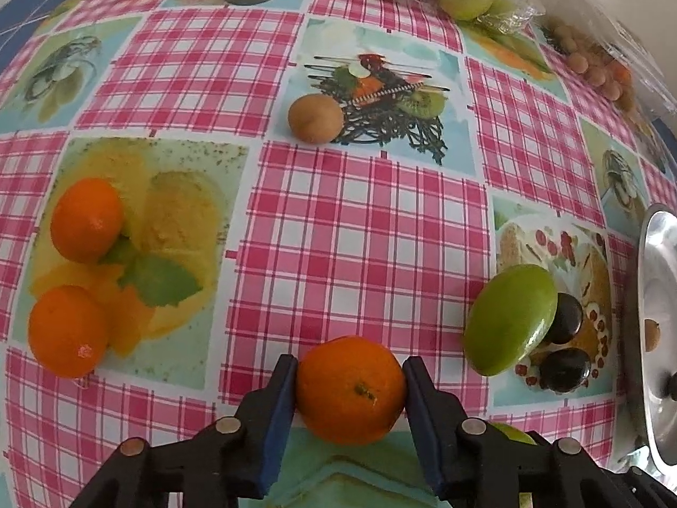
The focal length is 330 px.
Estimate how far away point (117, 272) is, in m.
0.120
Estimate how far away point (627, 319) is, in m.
0.163
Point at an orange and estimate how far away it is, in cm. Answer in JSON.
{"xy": [351, 384], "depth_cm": 9.9}
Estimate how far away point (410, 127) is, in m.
0.170
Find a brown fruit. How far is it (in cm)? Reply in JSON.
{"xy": [315, 116], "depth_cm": 13.6}
